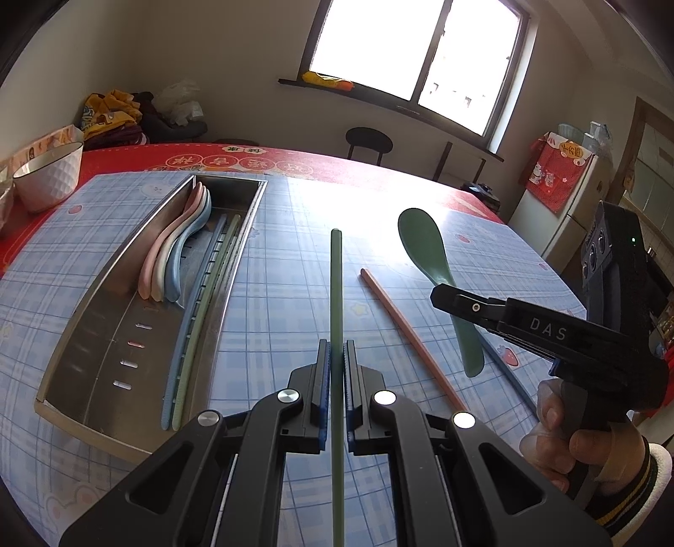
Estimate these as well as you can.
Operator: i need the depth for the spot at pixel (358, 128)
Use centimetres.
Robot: 114.1 centimetres
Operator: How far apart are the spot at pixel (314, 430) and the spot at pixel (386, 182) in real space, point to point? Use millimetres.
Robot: 547 millimetres
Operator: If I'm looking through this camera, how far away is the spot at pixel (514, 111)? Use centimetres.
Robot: 120.7 centimetres
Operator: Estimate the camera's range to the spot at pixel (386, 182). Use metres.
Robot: 0.535 metres
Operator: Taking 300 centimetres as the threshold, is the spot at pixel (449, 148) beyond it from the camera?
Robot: No
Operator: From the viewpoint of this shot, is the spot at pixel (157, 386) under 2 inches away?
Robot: No
